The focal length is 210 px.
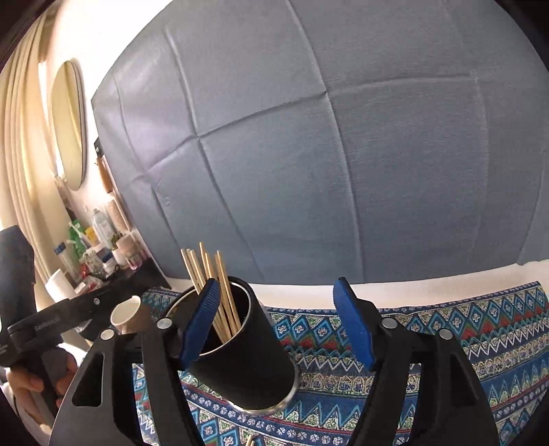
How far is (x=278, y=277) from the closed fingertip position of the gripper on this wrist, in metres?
0.276

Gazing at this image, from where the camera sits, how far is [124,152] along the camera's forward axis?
0.388 m

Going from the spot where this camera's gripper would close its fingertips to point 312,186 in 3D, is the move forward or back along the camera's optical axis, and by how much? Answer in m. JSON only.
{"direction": "forward", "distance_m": 0.147}

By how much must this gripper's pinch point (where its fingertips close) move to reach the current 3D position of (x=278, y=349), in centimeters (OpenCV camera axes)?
(0.4, 9.0, 6.8)

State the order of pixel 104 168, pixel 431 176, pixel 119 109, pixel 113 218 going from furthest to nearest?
pixel 113 218 > pixel 104 168 > pixel 119 109 > pixel 431 176

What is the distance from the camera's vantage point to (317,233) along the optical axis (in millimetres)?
313

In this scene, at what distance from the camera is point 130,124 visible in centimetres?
33.8

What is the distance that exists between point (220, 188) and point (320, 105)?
201 mm

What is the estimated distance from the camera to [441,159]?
0.617ft

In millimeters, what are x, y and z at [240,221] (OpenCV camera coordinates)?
(-56, -11, 357)

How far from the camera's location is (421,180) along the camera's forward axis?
21.3cm

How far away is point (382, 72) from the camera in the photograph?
0.167m

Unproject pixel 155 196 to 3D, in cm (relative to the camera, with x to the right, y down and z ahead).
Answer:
(-26.4, -7.1, 41.6)

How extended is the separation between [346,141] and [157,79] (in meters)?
0.341

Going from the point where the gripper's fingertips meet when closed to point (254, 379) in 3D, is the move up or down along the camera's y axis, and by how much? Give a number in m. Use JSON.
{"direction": "down", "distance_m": 0.107}

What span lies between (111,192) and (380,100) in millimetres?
664

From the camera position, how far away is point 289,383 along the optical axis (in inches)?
8.23

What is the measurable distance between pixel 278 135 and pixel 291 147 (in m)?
0.022

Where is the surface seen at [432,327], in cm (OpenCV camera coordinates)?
(22.8, 14.3, 21.5)

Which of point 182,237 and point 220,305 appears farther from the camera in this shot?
point 182,237

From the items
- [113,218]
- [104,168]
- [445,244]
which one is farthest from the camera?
[113,218]

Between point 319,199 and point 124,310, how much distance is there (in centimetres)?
49.0

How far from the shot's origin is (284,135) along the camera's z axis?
0.829 ft

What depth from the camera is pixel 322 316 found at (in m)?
0.314

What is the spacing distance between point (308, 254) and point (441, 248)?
22.0cm

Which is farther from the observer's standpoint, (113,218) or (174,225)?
(113,218)
